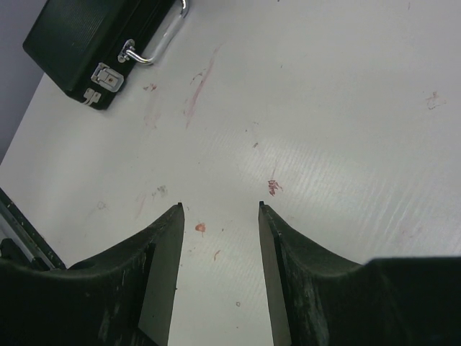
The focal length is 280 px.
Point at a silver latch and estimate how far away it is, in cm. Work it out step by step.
Location: (104, 76)
Endpoints: (103, 86), (112, 69)
Size in pixels = √((112 - 103)² + (86 - 69)²) = 19 px
Real size ≈ 2.7 cm
Depth = focal length · real size / size in pixels = 280 · 2.7 / 19 = 39.8 cm
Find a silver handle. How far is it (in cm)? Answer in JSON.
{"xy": [127, 53], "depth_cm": 38.7}
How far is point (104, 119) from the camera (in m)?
0.428
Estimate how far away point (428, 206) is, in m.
0.215
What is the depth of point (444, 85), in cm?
22.7
